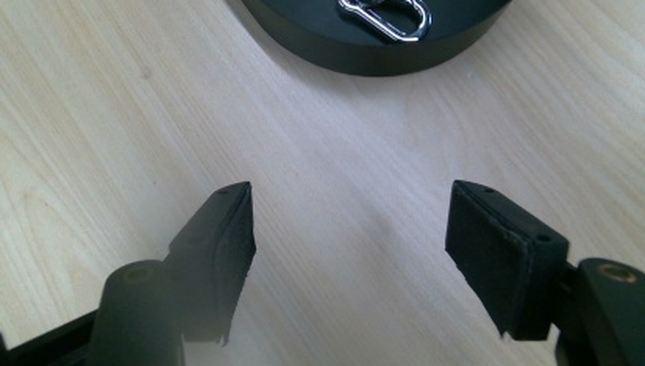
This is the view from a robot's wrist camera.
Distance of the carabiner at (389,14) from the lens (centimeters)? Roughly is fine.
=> 17 cm
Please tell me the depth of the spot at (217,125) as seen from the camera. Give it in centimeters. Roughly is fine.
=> 16 cm
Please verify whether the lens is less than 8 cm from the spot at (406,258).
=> no
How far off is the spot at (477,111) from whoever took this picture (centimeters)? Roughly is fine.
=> 16 cm
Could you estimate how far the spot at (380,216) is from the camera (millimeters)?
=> 158 mm
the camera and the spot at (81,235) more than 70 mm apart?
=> yes
